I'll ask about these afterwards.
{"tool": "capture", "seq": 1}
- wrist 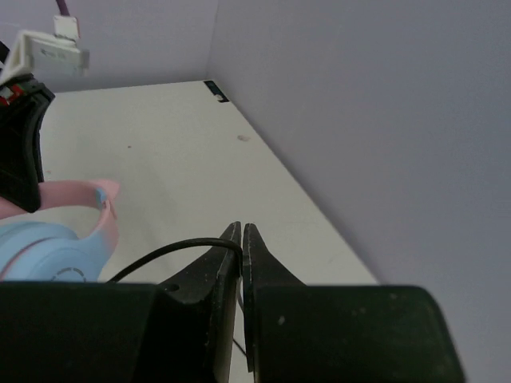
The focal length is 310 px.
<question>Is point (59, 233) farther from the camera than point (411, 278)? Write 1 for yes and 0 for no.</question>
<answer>0</answer>
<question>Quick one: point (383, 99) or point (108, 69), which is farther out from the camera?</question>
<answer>Point (108, 69)</answer>
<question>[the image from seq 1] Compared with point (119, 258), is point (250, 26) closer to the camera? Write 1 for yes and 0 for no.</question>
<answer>0</answer>
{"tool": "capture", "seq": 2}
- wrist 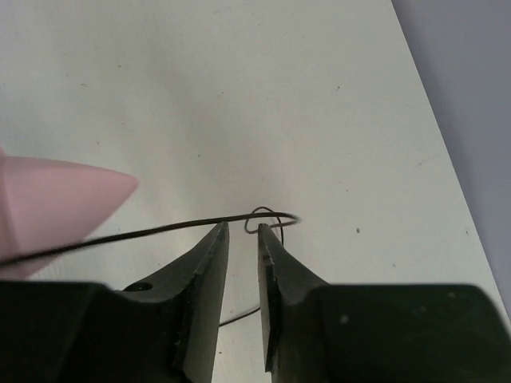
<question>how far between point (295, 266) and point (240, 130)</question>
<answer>31.4 cm</answer>
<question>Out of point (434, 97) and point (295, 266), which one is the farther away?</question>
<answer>Point (434, 97)</answer>
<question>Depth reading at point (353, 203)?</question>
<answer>42.5 cm</answer>
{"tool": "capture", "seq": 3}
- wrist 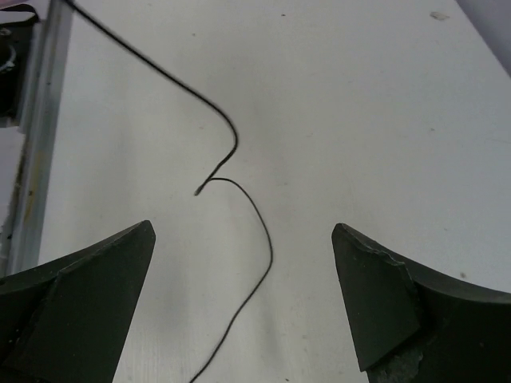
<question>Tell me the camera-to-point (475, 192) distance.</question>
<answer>39.9 cm</answer>
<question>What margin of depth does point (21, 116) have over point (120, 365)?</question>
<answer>13.9 cm</answer>
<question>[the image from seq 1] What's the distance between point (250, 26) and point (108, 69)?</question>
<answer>38.0 cm</answer>
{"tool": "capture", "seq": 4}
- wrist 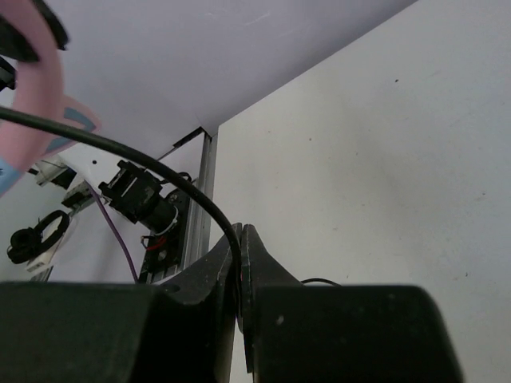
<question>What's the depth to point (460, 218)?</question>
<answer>30.5 cm</answer>
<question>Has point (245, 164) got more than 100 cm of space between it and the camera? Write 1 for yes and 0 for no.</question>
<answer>0</answer>
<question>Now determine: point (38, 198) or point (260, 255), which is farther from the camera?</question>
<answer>Point (38, 198)</answer>
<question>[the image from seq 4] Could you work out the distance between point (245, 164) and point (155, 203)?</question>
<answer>18.2 cm</answer>
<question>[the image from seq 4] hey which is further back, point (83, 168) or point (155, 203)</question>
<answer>Point (155, 203)</answer>
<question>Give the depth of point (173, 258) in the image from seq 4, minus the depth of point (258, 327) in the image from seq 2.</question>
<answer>17.9 cm</answer>
